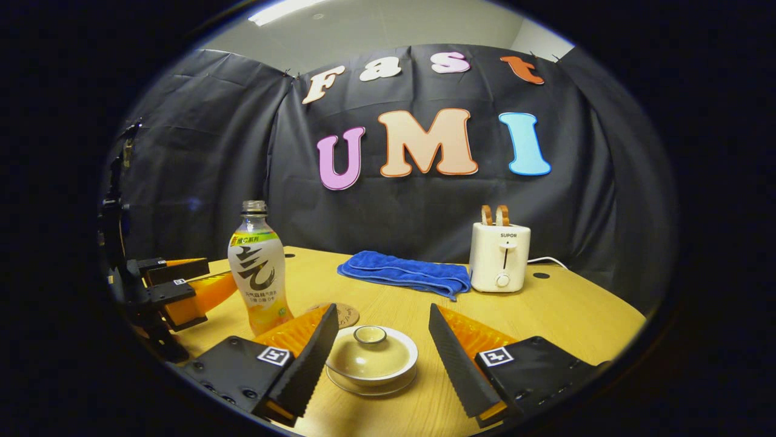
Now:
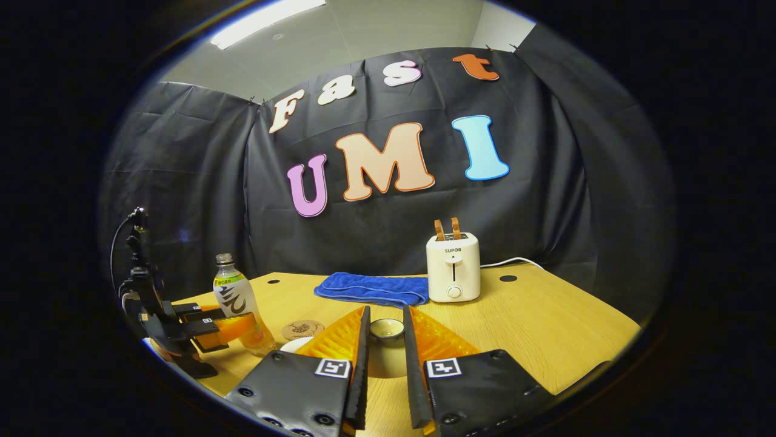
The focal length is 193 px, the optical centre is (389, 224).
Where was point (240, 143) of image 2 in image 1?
[270, 111]
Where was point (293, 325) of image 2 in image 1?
[315, 306]
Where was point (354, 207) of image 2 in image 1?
[389, 185]
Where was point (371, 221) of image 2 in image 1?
[406, 201]
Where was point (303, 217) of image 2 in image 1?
[329, 190]
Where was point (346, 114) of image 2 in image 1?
[390, 92]
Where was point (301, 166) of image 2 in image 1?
[334, 137]
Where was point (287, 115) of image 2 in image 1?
[324, 88]
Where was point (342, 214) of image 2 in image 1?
[374, 190]
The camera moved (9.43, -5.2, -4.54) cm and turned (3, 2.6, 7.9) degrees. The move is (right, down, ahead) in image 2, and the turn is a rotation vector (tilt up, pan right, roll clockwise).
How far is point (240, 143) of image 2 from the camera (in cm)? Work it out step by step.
Match in image 1: (270, 111)
Lens distortion: too large to triangulate
Depth by eye ≈ 96.8 cm
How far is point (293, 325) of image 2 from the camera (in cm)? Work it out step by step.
Match in image 1: (315, 306)
Lens distortion: too large to triangulate
Depth by eye ≈ 34.8 cm
